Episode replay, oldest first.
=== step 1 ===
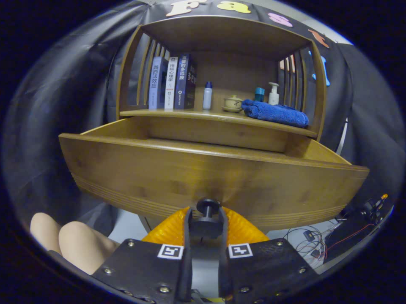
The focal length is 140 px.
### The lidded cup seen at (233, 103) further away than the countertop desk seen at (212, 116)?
yes

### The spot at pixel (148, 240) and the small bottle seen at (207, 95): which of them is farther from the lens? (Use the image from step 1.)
small bottle seen at (207, 95)

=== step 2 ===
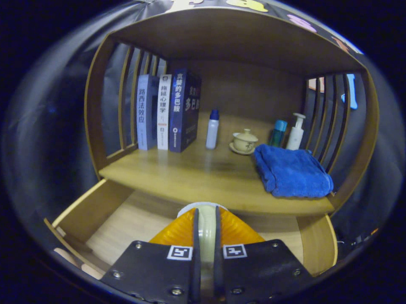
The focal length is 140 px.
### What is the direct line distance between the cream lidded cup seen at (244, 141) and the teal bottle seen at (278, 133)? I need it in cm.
12.1

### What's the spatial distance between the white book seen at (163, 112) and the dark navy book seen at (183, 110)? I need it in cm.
5.7

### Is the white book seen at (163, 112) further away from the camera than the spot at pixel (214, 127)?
no

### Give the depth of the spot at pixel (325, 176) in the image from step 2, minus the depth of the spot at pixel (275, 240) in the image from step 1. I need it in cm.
15.3

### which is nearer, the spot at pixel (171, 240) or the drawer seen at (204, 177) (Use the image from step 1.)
spot at pixel (171, 240)

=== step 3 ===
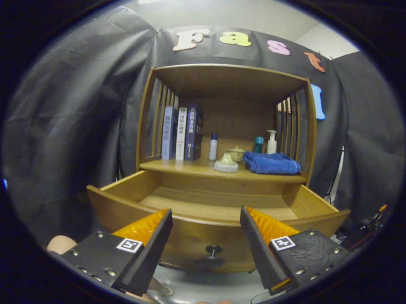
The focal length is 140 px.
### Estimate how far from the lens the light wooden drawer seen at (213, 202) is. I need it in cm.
42.0

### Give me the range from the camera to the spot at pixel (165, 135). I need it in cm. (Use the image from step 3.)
55.7

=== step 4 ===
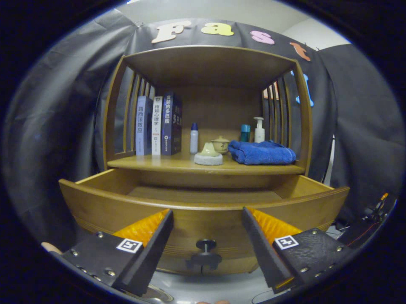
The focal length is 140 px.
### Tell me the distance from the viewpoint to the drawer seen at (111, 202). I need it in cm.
14.3

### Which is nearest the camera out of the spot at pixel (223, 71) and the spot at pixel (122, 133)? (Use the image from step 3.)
spot at pixel (223, 71)

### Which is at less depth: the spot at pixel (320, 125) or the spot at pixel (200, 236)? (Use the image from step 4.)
spot at pixel (200, 236)

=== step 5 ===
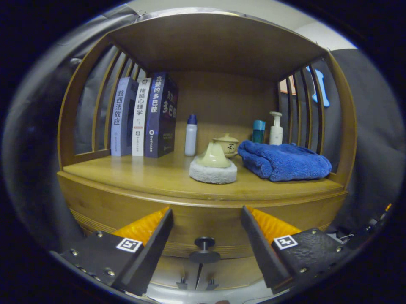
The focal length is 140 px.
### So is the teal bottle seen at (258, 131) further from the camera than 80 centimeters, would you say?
no

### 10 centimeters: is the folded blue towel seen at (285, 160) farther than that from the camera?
yes

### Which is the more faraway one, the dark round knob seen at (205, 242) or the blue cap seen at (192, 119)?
blue cap

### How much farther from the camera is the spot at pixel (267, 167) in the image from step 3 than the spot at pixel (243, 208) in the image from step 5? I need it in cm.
25.6

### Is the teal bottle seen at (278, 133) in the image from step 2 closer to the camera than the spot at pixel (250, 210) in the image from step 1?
no

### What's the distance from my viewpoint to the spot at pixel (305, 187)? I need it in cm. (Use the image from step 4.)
26.4

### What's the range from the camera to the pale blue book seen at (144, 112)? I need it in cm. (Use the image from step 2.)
33.8

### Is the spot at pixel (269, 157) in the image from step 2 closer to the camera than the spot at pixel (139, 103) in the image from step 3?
yes

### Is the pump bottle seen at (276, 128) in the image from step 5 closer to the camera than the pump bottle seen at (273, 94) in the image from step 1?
yes

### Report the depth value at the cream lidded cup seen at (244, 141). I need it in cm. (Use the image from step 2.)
39.7

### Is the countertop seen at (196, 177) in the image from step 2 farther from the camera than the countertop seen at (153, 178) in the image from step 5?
yes

